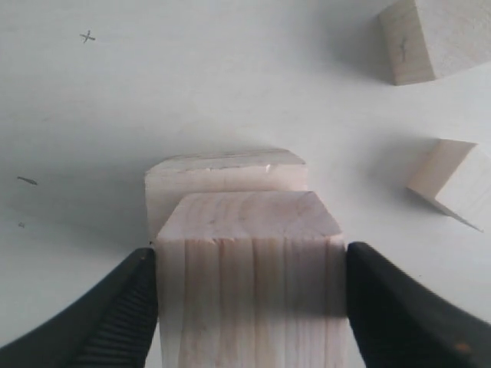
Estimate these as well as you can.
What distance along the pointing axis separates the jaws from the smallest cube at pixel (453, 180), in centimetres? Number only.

10.5

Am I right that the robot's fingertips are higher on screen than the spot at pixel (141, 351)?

yes

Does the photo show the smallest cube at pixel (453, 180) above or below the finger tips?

above

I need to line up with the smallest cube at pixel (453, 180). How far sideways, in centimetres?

12.2 right

